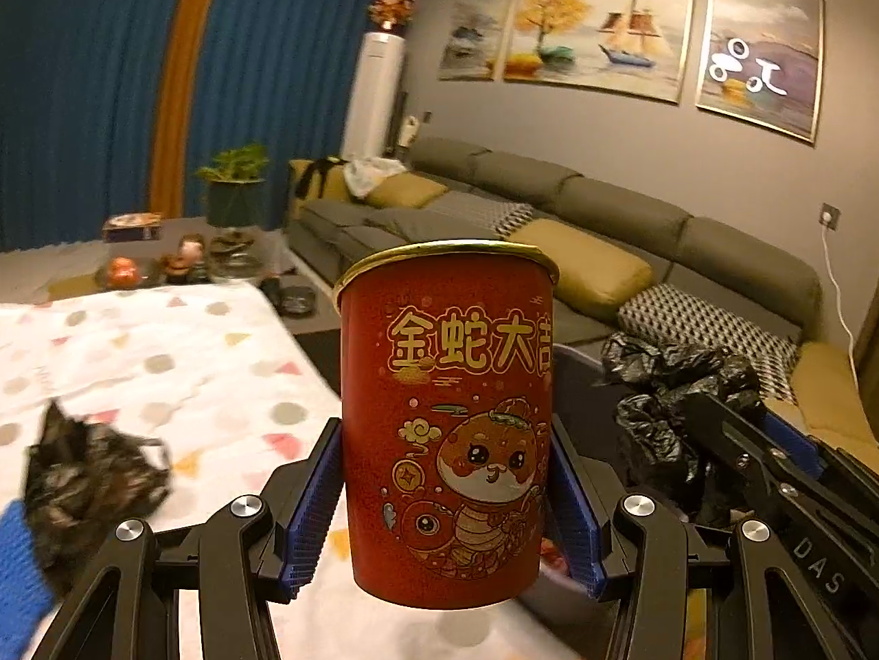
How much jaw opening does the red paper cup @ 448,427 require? Approximately 4.8 cm.
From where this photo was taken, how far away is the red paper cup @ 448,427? Approximately 8.2 cm.
